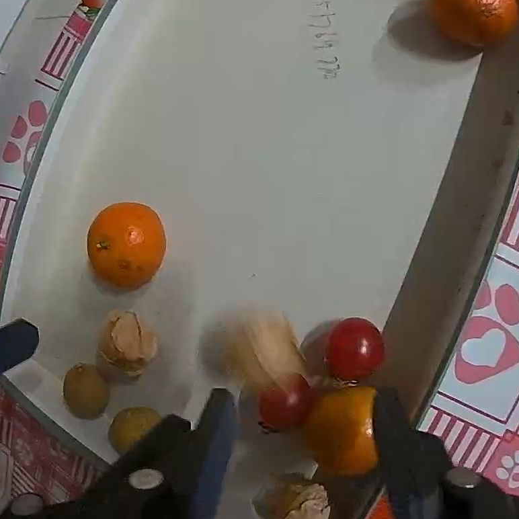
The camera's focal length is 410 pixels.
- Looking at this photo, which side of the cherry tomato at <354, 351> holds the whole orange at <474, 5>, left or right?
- Right
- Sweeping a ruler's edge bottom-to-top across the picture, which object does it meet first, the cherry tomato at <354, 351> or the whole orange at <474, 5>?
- The cherry tomato
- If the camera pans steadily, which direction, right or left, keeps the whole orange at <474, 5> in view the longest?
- Right
